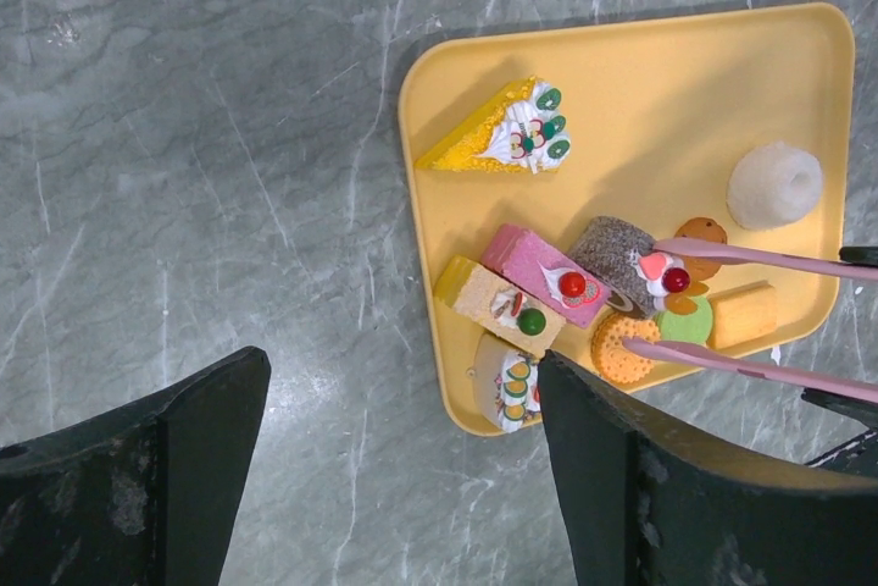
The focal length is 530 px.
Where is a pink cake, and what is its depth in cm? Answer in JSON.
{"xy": [521, 256], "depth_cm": 27.2}
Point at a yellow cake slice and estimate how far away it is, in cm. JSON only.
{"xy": [511, 139], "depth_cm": 25.2}
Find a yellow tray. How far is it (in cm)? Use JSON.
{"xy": [694, 88], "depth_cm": 32.0}
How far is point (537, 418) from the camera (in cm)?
31.5
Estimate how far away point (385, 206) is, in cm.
28.2
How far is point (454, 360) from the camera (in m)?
0.31
